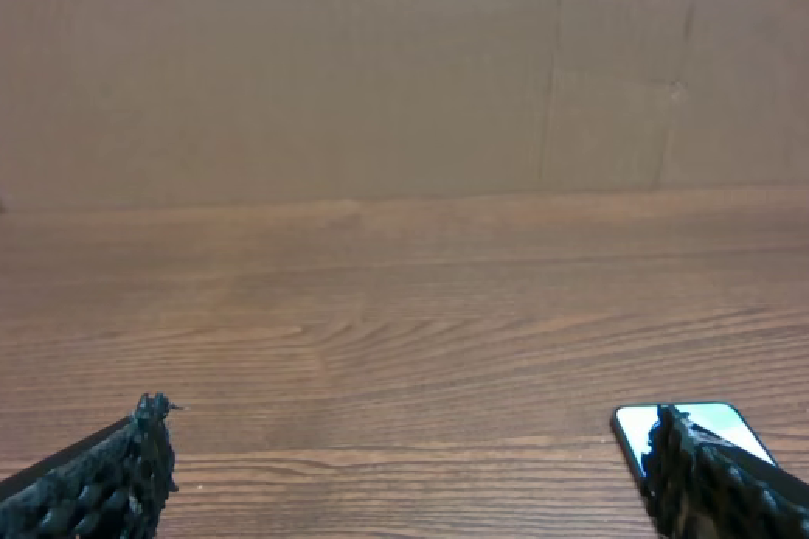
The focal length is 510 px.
<question>How far does the arm still need to advance before the fingertips are even with the phone, in inches?</question>
<answer>6.3</answer>
<question>Identify whether the phone is left or right of the gripper in the image.</question>
<answer>right</answer>
